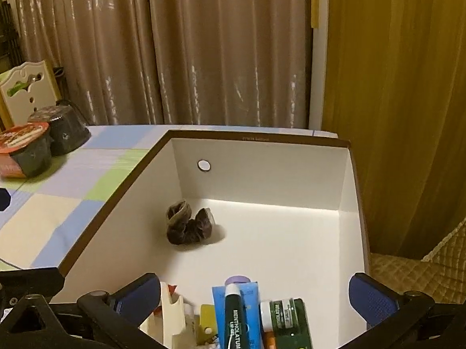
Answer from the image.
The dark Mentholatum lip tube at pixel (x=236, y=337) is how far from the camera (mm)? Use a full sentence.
The camera sees the dark Mentholatum lip tube at pixel (x=236, y=337) at a depth of 243 millimeters.
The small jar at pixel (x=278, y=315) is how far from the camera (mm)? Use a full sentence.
The camera sees the small jar at pixel (x=278, y=315) at a depth of 270 millimeters.
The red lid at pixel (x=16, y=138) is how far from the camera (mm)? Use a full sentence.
The camera sees the red lid at pixel (x=16, y=138) at a depth of 499 millimeters.
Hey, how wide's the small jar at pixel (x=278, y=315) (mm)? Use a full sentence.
The true width of the small jar at pixel (x=278, y=315) is 34 millimeters.
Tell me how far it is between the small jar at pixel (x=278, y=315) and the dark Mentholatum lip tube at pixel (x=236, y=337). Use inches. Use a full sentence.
The distance of the small jar at pixel (x=278, y=315) from the dark Mentholatum lip tube at pixel (x=236, y=337) is about 1.9 inches.
